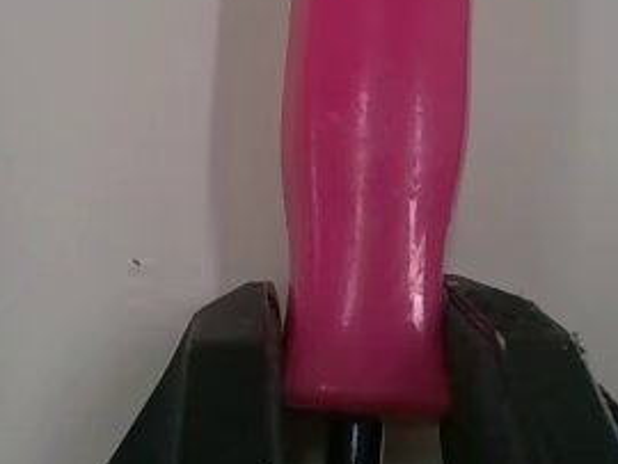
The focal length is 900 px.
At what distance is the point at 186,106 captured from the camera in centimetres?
11.2

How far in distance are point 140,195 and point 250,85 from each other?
0.066ft

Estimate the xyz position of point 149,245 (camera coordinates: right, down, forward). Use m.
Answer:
(-0.019, 0.002, 0.105)

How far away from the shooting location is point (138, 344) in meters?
0.101

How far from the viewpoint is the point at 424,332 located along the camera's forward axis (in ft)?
0.284

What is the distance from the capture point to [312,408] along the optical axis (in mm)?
86

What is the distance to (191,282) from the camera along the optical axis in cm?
10.5

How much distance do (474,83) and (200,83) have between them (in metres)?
0.035

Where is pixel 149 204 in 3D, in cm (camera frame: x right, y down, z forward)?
(-1.9, -0.3, 10.7)

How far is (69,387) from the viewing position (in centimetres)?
9.8

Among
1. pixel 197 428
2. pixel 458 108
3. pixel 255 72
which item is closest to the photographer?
pixel 197 428

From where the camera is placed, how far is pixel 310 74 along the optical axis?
3.69 inches

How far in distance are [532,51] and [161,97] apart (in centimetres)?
4.8

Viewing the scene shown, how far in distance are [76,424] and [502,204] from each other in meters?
0.056

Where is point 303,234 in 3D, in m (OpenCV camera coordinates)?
(-0.001, 0.000, 0.090)

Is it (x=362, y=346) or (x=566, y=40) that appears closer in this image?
(x=362, y=346)

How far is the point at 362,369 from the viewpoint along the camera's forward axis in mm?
85

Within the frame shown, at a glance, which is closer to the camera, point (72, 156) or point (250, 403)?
point (250, 403)

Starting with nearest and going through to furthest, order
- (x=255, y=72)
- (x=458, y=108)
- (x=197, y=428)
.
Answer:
(x=197, y=428) < (x=458, y=108) < (x=255, y=72)

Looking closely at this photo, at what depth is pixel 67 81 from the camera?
0.110 metres

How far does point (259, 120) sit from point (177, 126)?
0.034 feet

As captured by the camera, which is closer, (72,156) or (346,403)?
(346,403)

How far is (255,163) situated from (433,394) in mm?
39
